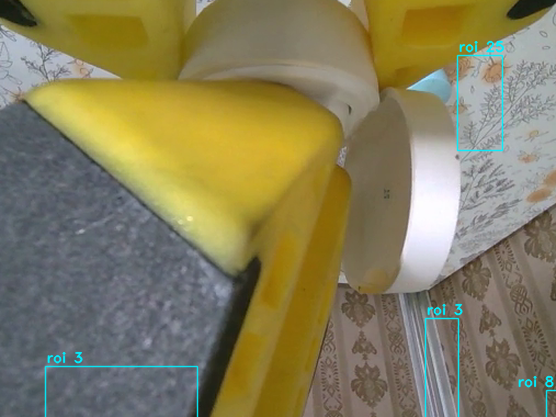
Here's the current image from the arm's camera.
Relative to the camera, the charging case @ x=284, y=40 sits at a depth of 6.8 cm.
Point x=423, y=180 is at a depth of 6.6 cm.
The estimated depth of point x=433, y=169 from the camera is 6.6 cm.
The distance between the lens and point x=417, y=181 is 6.6 cm.
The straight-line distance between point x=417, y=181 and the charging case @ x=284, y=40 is 3.0 cm.
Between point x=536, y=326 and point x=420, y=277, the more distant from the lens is point x=536, y=326.
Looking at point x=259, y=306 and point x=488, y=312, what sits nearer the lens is point x=259, y=306.
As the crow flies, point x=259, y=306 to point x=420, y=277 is 3.7 cm.
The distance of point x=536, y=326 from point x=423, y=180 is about 62.4 cm.
